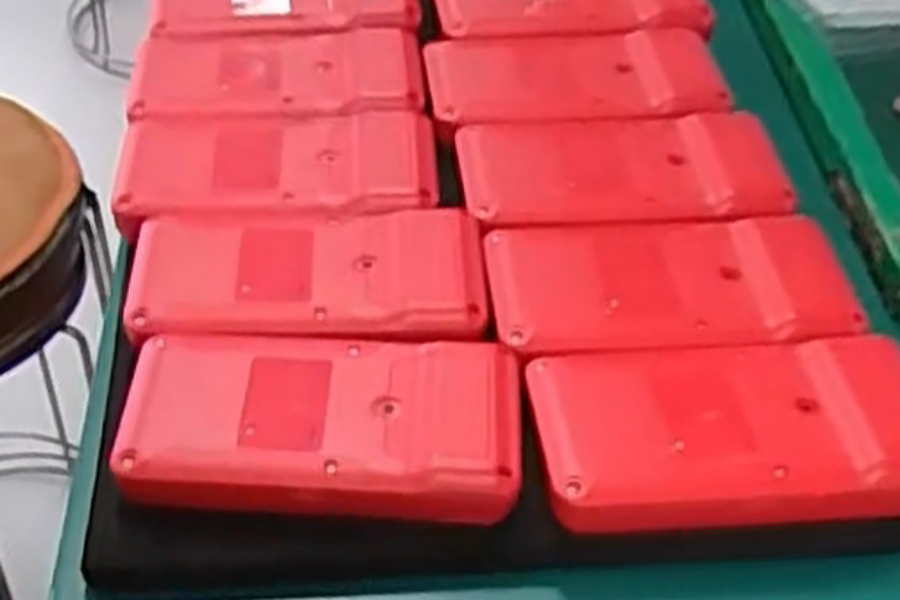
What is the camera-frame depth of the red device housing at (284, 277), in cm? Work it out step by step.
Edge pixels: (130, 277), (483, 272)
Actual size parallel to the image plane ≈ 11.9 cm
Size in the image = √((483 − 130)² + (277 − 272)²) = 353 px
Focal length ≈ 1160 px
Distance from the camera = focal length × actual size ÷ size in the image = 1160 × 11.9 ÷ 353 = 39.1 cm
